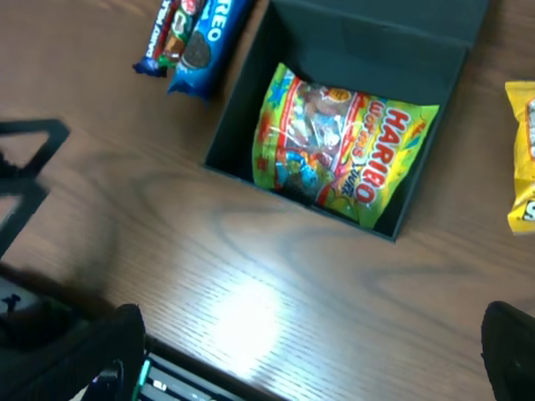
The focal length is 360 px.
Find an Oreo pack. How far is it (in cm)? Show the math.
Position in the image: (211, 45)
Edges: (191, 38), (229, 56)
Apparent size = sqrt((229 - 191)**2 + (56 - 38)**2) = 42 px
Real size ~ 4.6 cm
Distance from the camera = focal length * real size / apparent size = 360 * 4.6 / 42 = 39.4 cm
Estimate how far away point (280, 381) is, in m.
0.393
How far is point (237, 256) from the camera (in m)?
0.418
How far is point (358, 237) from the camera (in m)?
0.389
